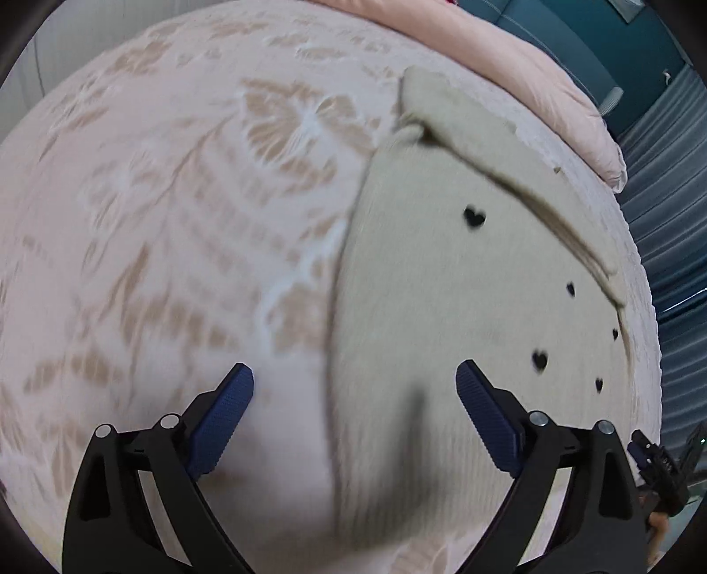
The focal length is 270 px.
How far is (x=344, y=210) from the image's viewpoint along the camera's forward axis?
16.4 cm

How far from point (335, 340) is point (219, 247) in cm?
7.4

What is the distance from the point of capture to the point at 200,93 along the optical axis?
0.160 meters

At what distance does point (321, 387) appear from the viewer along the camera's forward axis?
117 millimetres

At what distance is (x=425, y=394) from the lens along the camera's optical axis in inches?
4.90

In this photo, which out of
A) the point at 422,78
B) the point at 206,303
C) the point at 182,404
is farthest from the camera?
the point at 422,78

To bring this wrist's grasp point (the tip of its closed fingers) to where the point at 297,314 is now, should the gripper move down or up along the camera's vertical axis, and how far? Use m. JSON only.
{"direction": "up", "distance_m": 0.022}

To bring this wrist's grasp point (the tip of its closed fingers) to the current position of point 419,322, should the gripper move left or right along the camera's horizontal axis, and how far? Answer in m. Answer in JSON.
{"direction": "right", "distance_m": 0.035}

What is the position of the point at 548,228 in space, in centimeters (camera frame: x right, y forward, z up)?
(23.2, 25.7, 7.0)

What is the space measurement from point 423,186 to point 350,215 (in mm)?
63

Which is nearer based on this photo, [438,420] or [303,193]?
[438,420]

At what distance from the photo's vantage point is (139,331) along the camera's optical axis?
3.69 inches

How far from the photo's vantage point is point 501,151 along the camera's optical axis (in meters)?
0.275

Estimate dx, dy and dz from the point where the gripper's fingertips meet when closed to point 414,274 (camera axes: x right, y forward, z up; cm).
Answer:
(3.5, 2.0, 4.2)

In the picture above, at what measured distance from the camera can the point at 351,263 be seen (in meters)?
0.138

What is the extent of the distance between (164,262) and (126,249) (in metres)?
0.026

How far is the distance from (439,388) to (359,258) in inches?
3.13

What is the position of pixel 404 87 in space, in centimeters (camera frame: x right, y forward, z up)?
(6.4, 26.6, 24.7)

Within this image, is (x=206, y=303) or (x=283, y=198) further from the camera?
(x=283, y=198)

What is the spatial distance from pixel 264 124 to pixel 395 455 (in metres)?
0.226

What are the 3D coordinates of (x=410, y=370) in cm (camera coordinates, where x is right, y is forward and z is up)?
(2.8, 12.7, -4.1)

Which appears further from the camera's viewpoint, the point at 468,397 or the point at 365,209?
the point at 365,209

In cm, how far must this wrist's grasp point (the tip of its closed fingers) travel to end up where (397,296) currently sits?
3.9

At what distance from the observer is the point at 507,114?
0.454 meters

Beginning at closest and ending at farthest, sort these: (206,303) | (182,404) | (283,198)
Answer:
(182,404) < (206,303) < (283,198)

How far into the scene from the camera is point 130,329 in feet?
0.301

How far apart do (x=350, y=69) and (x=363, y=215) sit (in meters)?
0.254
